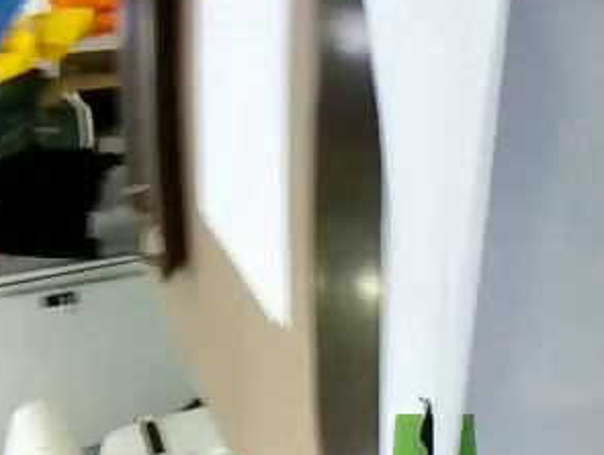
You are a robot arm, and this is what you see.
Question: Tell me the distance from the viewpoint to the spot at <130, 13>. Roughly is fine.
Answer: Roughly 35 inches.

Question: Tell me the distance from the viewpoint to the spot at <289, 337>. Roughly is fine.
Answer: Roughly 19 inches.

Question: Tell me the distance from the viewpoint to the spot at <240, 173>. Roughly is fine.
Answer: Roughly 21 inches.

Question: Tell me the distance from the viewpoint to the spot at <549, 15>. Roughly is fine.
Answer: Roughly 7 inches.

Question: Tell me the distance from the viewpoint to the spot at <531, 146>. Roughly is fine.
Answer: Roughly 8 inches.

